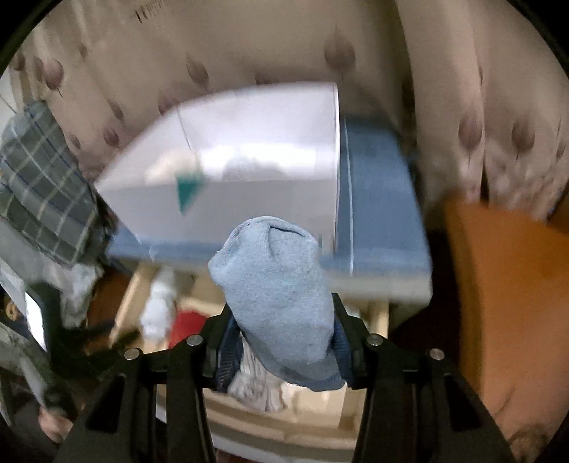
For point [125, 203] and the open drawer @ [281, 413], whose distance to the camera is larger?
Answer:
open drawer @ [281, 413]
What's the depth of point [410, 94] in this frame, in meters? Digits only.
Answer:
0.287
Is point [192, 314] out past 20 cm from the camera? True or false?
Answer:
True.
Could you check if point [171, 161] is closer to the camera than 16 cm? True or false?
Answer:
False.
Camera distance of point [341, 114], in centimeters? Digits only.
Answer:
37.3
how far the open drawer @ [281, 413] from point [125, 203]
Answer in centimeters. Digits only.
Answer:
34.2
